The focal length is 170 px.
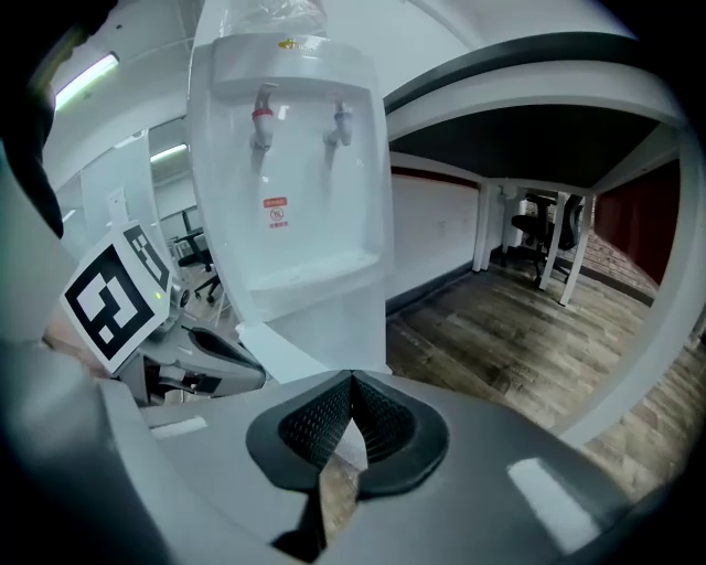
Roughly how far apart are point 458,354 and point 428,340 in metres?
0.136

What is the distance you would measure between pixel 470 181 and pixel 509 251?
1.227 meters

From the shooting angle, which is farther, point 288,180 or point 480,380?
point 480,380

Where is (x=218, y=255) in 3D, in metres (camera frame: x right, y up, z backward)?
(-0.175, 0.036, -0.178)

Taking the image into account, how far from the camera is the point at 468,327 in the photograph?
2.224ft

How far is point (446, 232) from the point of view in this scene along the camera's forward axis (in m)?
0.879

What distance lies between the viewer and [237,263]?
19.7 cm

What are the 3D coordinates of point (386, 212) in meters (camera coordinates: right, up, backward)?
(0.057, 0.128, -0.283)

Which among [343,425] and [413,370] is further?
[413,370]

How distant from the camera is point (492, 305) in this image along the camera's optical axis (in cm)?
78.2

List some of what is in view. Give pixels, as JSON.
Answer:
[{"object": "red tap", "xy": [261, 120]}]

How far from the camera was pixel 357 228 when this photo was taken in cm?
29.9

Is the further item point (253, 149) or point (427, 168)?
point (427, 168)

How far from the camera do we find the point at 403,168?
0.583 metres

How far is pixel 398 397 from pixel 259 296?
21.8 cm

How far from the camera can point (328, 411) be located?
80mm

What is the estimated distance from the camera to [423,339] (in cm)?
66.6

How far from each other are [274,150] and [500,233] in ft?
6.829
